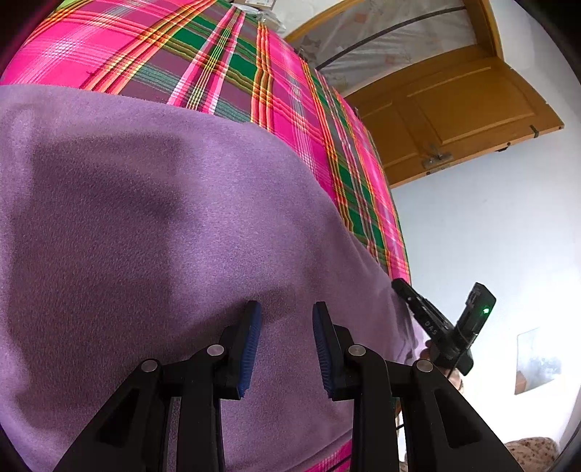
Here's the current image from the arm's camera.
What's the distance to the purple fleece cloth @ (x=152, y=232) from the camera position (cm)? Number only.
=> 8.3
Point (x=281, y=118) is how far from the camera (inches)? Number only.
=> 8.9
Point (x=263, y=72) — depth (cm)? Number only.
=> 23.3
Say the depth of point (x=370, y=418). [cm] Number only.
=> 4.6
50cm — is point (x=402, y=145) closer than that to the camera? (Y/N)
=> N
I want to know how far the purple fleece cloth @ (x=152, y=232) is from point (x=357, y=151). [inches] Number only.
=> 17.5
